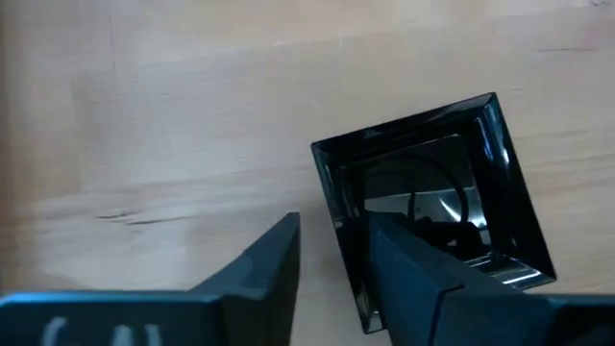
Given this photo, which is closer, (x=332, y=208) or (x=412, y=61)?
(x=332, y=208)

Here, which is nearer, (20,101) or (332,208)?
(332,208)

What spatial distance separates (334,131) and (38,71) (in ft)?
0.386

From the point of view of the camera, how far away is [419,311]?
6.7 centimetres

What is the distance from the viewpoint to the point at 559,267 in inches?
4.75

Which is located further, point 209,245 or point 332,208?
point 209,245

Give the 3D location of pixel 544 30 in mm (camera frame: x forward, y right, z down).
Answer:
(126, 96, -60)

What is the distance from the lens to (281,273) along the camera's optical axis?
0.218 feet

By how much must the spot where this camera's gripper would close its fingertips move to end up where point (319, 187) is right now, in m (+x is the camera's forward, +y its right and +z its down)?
(0.011, -0.006, -0.014)

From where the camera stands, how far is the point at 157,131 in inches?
4.72

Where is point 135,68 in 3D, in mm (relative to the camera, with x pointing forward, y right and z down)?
(121, -68, -42)

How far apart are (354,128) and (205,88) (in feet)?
0.197

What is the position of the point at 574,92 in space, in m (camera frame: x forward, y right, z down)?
(0.125, 0.107, -0.034)

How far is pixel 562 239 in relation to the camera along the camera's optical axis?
0.397 ft

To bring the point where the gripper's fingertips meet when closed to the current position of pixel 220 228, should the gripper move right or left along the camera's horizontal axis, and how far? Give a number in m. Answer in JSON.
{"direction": "left", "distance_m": 0.044}

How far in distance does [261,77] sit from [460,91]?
0.260 feet

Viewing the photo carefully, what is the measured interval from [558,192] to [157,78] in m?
0.165

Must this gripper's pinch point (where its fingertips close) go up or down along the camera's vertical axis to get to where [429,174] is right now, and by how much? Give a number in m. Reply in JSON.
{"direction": "up", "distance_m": 0.020}

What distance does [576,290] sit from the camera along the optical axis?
12.0 cm

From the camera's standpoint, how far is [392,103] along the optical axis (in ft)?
0.402

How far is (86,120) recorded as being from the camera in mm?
119

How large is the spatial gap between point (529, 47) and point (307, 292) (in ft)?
0.436

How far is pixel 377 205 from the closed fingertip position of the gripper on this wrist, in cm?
1.6

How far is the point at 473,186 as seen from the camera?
111mm

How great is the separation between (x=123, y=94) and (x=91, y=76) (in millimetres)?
15
